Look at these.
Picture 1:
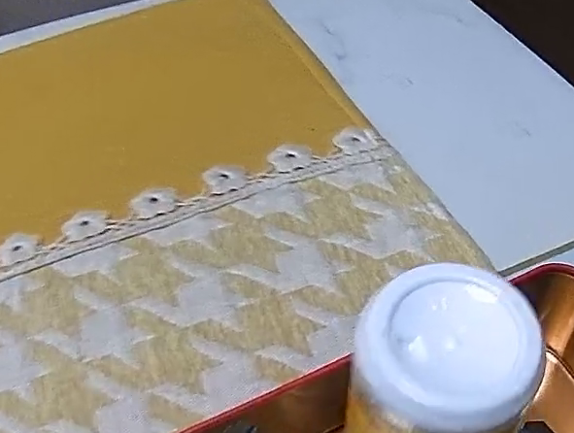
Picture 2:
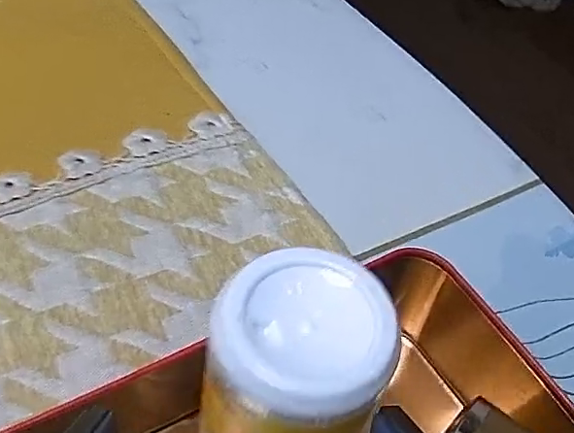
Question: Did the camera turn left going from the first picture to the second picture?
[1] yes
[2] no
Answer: [2]

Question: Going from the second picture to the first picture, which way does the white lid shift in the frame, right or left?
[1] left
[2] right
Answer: [2]

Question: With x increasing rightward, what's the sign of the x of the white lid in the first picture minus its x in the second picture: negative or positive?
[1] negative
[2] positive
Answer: [2]

